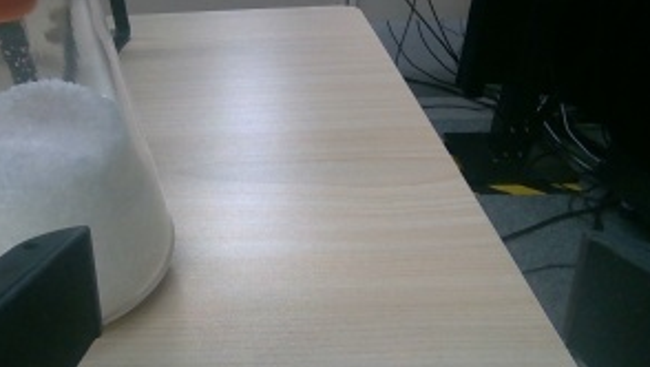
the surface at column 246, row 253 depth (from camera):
170 mm
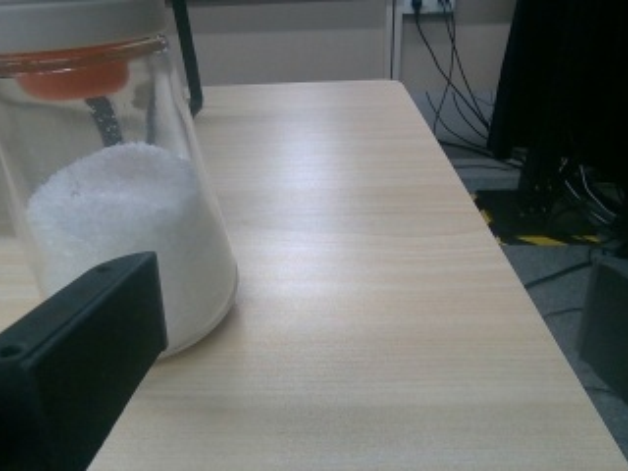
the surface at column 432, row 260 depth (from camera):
189 mm
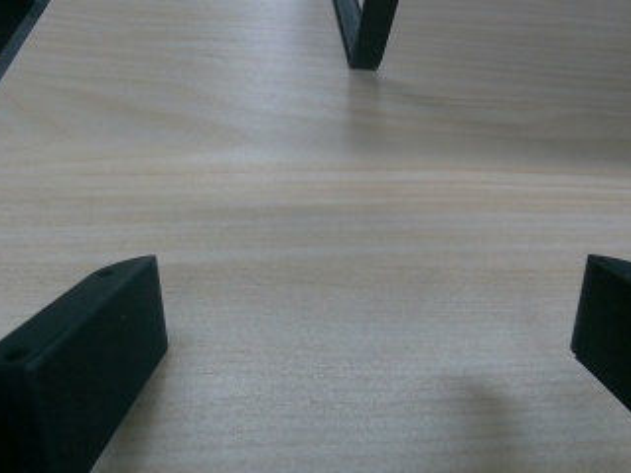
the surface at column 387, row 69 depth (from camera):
170 mm
